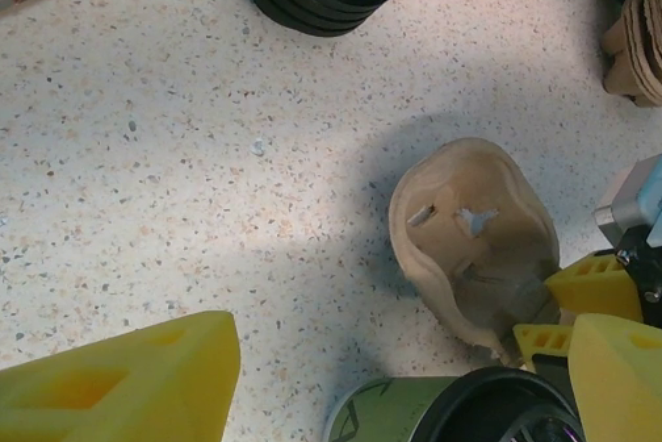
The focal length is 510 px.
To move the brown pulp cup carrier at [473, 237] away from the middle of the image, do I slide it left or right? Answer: Right
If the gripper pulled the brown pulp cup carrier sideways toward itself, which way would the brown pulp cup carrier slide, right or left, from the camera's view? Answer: Left
